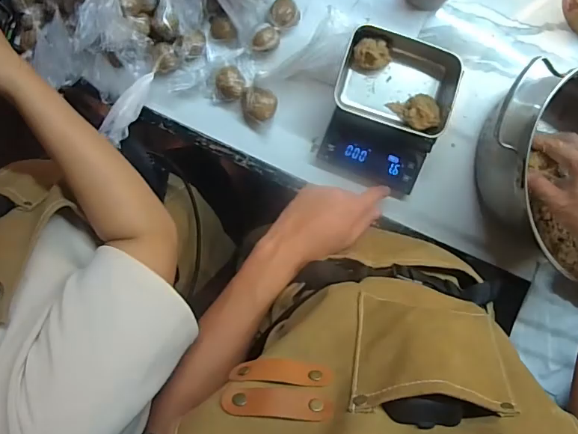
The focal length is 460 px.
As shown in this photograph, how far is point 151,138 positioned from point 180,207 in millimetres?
863

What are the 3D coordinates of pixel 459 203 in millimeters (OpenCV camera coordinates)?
(232, -17, 598)

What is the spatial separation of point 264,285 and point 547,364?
0.49 m

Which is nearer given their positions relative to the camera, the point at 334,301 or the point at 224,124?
the point at 334,301

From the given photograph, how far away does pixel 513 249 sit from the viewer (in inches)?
23.56

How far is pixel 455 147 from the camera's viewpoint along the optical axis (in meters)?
0.58

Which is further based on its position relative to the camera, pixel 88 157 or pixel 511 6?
pixel 511 6

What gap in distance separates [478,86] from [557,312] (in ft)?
1.23

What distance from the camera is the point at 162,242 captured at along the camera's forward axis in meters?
0.41

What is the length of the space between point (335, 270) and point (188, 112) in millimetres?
292

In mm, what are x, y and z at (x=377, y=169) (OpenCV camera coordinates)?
(111, -60, 569)

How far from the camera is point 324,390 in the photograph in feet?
0.91

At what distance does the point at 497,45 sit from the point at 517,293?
0.36 meters

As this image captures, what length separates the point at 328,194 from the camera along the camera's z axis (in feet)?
1.68

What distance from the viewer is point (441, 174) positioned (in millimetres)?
588

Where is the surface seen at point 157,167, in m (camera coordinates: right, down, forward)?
(-0.172, -0.062, 0.581)

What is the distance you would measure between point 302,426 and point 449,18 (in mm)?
533

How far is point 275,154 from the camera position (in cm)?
58.9

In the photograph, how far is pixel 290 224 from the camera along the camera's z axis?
1.621 feet

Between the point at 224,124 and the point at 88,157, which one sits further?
the point at 224,124

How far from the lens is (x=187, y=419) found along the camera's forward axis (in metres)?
0.26
